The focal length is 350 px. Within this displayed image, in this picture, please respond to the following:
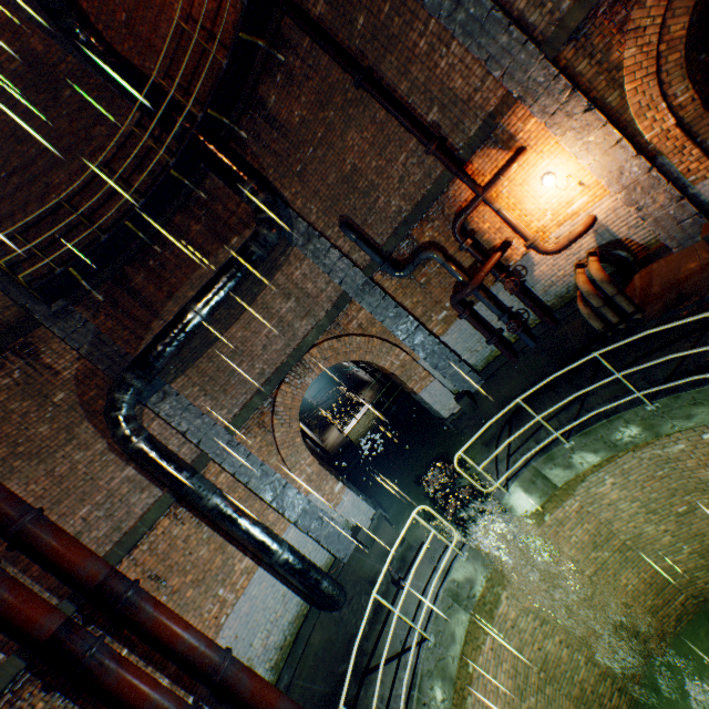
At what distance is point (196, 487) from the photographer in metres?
7.73

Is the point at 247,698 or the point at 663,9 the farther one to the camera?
the point at 247,698

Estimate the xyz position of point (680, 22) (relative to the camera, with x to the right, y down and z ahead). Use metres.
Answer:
(4.59, -4.67, 4.98)

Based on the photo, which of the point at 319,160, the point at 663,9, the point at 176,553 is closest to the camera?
the point at 663,9

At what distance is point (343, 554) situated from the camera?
892 centimetres

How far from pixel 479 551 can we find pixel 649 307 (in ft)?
19.0

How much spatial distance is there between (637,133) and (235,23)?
8.57 m

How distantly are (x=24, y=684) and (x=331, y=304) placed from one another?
29.0ft

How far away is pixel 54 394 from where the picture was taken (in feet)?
25.6

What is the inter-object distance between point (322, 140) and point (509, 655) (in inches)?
457

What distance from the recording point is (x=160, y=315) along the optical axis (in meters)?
9.20

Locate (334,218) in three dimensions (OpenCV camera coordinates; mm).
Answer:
(-532, -3523, 9203)

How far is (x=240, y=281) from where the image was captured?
8234 mm

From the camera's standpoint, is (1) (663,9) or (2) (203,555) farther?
(2) (203,555)

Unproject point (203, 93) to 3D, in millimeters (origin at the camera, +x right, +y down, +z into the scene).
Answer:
(-3722, -6422, 8727)

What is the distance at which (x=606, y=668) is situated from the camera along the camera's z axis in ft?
23.6

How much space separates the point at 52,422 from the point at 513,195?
11.1 metres

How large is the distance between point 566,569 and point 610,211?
24.0 feet

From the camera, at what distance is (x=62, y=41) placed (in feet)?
26.2

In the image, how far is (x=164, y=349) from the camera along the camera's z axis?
7.77 m

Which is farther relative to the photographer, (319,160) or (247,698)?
(319,160)

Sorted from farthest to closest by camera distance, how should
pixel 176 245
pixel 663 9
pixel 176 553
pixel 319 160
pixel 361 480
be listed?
pixel 361 480 > pixel 176 245 > pixel 319 160 > pixel 176 553 > pixel 663 9

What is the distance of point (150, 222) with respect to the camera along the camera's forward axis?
9.09m
